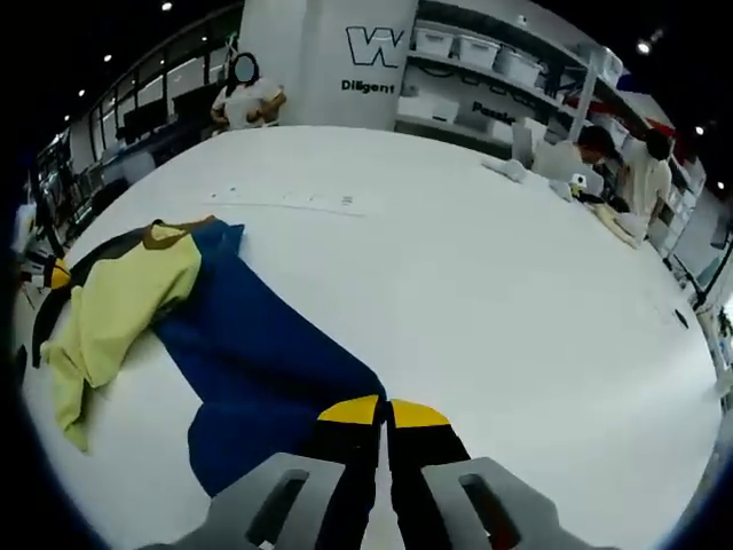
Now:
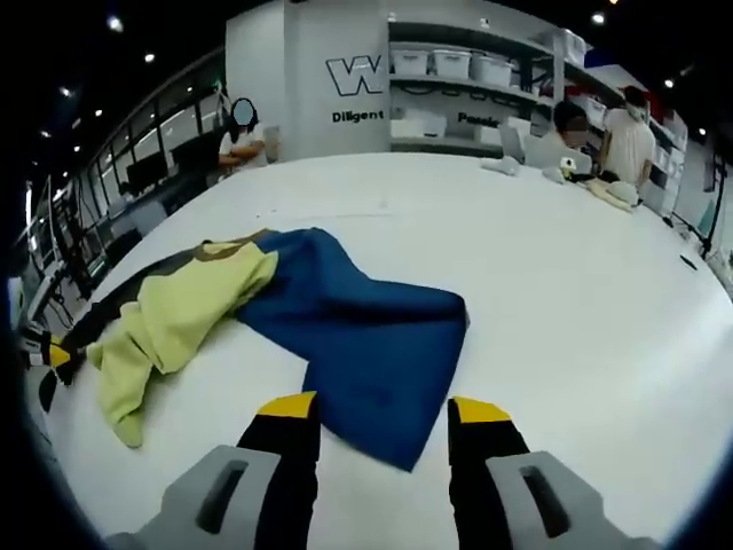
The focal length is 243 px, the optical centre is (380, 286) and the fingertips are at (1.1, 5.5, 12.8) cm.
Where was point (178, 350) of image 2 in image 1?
[103, 362]
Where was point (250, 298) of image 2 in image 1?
[168, 313]
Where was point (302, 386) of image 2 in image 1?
[188, 430]
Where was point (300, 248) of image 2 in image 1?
[222, 257]
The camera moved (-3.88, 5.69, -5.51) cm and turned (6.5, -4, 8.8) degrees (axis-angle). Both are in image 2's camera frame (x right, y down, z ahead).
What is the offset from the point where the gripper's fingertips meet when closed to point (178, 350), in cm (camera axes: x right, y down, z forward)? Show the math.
Same point in image 1: (103, 362)
Lens distortion: too large to triangulate
Depth ≈ 15.8 cm
Right of the camera ≈ -18.4 cm
Down from the camera ≈ 5.7 cm
Offset = (right, down, depth) − fingertips = (-18.4, 5.7, 15.8) − (1.1, 5.5, 12.8) = (-19.5, 0.2, 3.0) cm
Between the fingers? no
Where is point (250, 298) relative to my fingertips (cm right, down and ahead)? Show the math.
Same point in image 1: (168, 313)
Lens distortion: too large to triangulate
Depth ≈ 21.3 cm
Right of the camera ≈ -12.7 cm
Down from the camera ≈ 1.1 cm
Offset = (right, down, depth) − fingertips = (-12.7, 1.1, 21.3) − (1.1, 5.5, 12.8) = (-13.8, -4.4, 8.5) cm
Between the fingers? no
